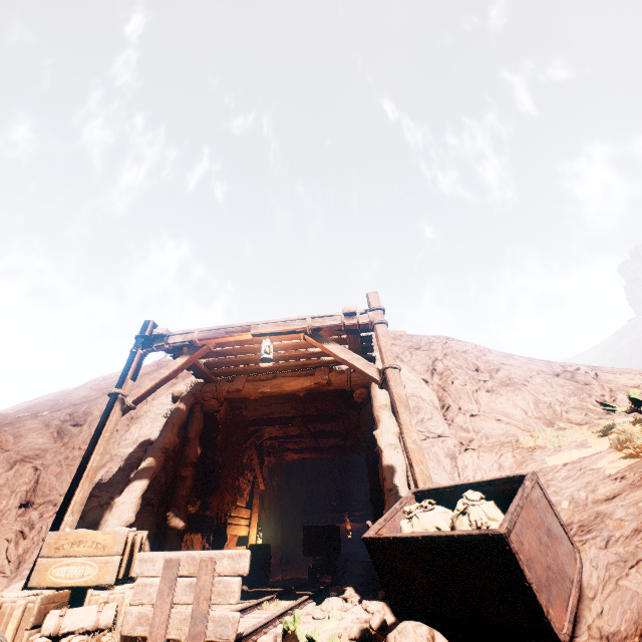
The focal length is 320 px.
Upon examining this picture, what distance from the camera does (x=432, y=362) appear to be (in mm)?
8898

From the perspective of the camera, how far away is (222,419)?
7.84 metres

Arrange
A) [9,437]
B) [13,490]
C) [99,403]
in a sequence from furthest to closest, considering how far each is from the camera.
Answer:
[99,403], [9,437], [13,490]

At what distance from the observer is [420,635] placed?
101 inches

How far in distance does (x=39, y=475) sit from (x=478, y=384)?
9.77 metres

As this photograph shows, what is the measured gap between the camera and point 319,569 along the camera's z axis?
944 cm

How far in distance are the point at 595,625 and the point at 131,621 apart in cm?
384

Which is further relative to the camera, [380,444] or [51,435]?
[51,435]

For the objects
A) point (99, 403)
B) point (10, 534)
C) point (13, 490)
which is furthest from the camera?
point (99, 403)

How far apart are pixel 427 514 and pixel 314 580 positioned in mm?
9266

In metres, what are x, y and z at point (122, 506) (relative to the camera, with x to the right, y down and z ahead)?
(-3.50, 3.27, 5.66)

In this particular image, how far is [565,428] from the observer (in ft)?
19.1

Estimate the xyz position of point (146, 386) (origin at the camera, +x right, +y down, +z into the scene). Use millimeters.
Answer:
(-3262, 1231, 6016)

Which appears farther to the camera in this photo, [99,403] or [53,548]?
[99,403]

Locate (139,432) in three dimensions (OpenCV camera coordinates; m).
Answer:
(-4.12, 2.54, 7.30)

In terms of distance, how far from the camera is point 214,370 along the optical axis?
26.4 ft

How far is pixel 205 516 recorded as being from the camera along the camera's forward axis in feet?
29.5

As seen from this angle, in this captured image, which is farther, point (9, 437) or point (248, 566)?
point (9, 437)

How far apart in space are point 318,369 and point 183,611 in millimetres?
5388

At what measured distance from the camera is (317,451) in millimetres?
11711

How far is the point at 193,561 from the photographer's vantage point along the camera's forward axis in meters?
3.13

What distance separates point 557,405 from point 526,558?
5.30 m

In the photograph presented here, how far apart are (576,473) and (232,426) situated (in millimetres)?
7198
